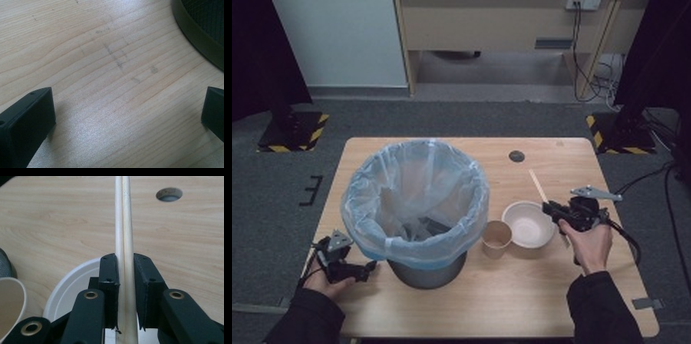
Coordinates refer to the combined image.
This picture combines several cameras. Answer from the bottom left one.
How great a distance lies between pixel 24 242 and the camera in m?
0.347

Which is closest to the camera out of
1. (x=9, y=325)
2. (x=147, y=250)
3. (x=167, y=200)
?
(x=9, y=325)

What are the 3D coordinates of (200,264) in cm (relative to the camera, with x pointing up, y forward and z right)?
(-0.6, 22.9, 11.9)

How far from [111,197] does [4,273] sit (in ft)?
0.848

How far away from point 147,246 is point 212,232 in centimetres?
9.9

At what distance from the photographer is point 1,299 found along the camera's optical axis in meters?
0.189

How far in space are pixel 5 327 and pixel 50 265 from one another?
0.116 m

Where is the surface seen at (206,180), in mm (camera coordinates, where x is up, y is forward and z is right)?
(160, 339, 189)

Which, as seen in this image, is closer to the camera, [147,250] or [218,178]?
[147,250]

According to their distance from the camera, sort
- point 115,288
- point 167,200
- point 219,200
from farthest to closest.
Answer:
point 167,200 > point 219,200 > point 115,288

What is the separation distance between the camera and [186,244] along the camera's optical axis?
0.253 metres

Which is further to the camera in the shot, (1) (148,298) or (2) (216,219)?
(2) (216,219)

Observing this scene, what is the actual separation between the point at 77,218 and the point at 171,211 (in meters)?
0.186

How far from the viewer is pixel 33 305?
0.166 m

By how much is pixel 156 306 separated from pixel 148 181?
0.373 meters

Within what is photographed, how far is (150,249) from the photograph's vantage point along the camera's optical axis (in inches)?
10.36

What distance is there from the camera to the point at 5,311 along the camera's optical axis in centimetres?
19.8

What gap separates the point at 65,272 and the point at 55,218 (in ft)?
0.521

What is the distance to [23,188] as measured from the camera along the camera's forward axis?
20.65 inches

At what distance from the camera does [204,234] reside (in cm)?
25.7

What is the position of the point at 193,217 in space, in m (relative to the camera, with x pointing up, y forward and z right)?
(0.071, 0.284, 0.136)

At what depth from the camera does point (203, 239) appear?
253 millimetres

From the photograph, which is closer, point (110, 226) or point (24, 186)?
point (110, 226)
